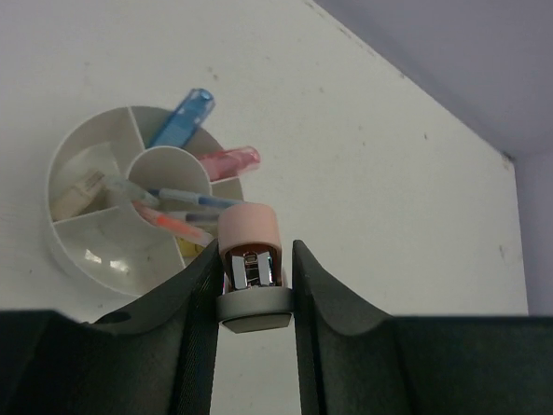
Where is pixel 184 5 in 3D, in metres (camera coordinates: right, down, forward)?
(-0.113, -0.247, 0.439)

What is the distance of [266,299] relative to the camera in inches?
4.57

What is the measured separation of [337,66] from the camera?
585 millimetres

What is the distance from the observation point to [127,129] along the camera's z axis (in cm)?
28.0

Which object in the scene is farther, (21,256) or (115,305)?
(115,305)

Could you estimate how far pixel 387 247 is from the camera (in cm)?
55.6

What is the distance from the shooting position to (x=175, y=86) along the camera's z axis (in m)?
0.408

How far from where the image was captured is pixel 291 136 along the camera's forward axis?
0.492 meters

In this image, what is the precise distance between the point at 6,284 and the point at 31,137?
0.414 ft

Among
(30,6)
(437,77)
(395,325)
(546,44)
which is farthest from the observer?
(437,77)

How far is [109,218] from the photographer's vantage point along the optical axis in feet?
0.841

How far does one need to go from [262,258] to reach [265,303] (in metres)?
0.017

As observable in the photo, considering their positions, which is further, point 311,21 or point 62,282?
point 311,21

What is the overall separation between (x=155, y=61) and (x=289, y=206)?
229mm

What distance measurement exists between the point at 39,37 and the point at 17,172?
13.3cm

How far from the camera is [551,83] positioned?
2.322ft

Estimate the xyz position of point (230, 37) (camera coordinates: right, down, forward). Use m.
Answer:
(-0.060, -0.221, 0.470)

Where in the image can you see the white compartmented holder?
(74, 255)
